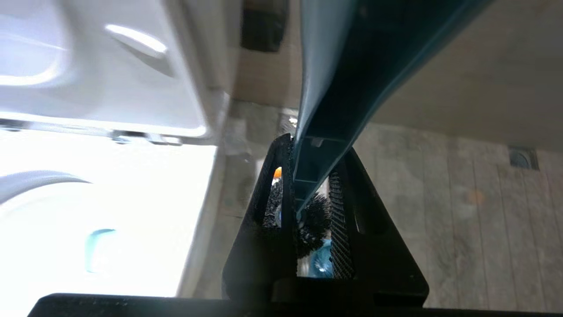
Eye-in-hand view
The z-distance from the camera to the spot at column 435, row 189 is 32.0 inches.
The spot at column 410, row 267 lies at a distance from the spot at column 147, row 149 of about 15.4 inches.
Of the spot at column 115, row 60 and the spot at column 16, row 281, the one with the larger depth is the spot at column 16, row 281.
Measured from the camera, the spot at column 66, row 34 is 10.0 inches away.
By my estimate, the spot at column 147, row 149 is 15.4 inches from the camera.
